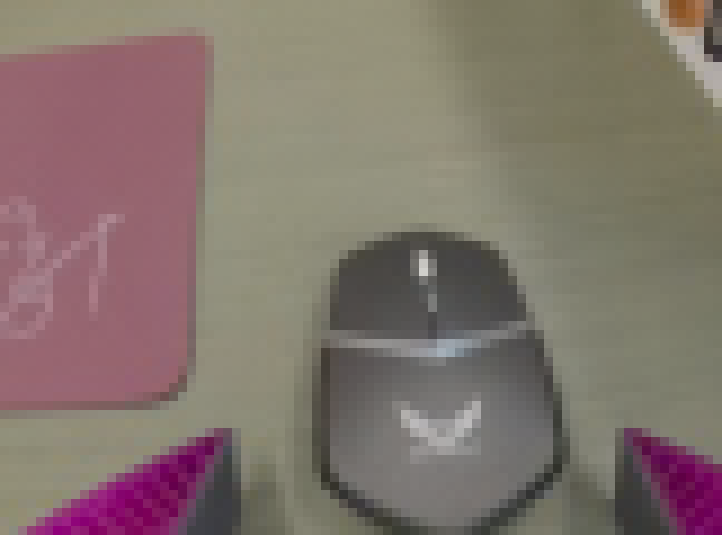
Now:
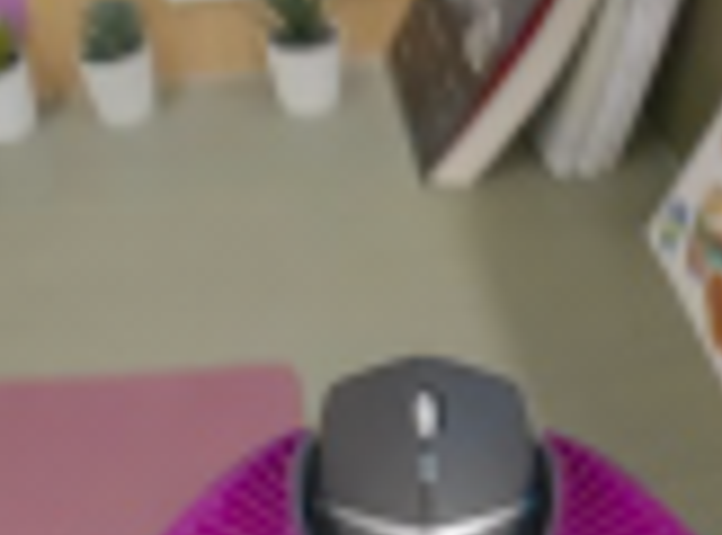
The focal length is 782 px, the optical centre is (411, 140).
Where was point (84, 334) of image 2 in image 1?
[4, 33]
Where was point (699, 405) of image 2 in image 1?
[654, 75]
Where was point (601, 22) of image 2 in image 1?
out of view
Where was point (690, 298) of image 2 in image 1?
out of view
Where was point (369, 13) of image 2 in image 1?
out of view
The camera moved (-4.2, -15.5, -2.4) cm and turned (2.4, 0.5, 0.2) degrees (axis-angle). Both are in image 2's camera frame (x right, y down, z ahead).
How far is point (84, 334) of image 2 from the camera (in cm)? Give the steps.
Same point in image 1: (4, 33)
Lens distortion: too large to triangulate
Depth ≈ 41.8 cm
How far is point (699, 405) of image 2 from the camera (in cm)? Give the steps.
Same point in image 1: (654, 75)
Lens distortion: too large to triangulate
Depth ≈ 37.5 cm
